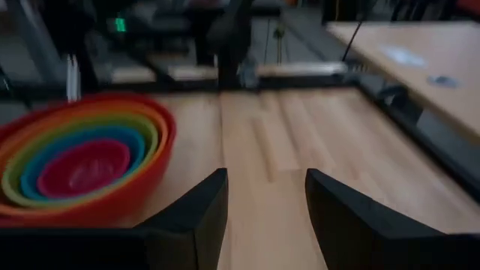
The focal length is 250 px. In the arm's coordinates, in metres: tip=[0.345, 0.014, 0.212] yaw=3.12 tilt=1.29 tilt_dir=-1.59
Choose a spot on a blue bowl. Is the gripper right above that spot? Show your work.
Blue bowl: pixel (121, 133)
Spot straight below the gripper: below the picture
Offset right in the picture ≈ -0.202 m
Offset up in the picture ≈ 0.231 m
Picture right, in the arm's axes = (cos(yaw), sin(yaw)) = (cos(3.12), sin(3.12)) = (-1.000, 0.022)
Picture up, in the arm's axes = (-sin(yaw), cos(yaw)) = (-0.022, -1.000)
Move = offset right * picture right + offset up * picture up = -0.202 * (-1.000, 0.022) + 0.231 * (-0.022, -1.000) = (0.197, -0.235) m
New position = tip + move = (0.345, 0.014) + (0.197, -0.235) = (0.542, -0.221) m
Distance to move = sqrt(0.197^2 + (-0.235)^2) = 0.307 m
Lined up (within 0.02 m)? 0.307 >= 0.02, so no
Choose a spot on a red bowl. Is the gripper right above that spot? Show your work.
Red bowl: pixel (87, 167)
Spot straight below the gripper: below the picture
Offset right in the picture ≈ -0.243 m
Offset up in the picture ≈ 0.185 m
Picture right, in the arm's axes = (cos(yaw), sin(yaw)) = (cos(3.12), sin(3.12)) = (-1.000, 0.022)
Picture up, in the arm's axes = (-sin(yaw), cos(yaw)) = (-0.022, -1.000)
Move = offset right * picture right + offset up * picture up = -0.243 * (-1.000, 0.022) + 0.185 * (-0.022, -1.000) = (0.239, -0.190) m
New position = tip + move = (0.345, 0.014) + (0.239, -0.190) = (0.584, -0.176) m
Distance to move = sqrt(0.239^2 + (-0.190)^2) = 0.305 m
Lined up (within 0.02 m)? 0.305 >= 0.02, so no
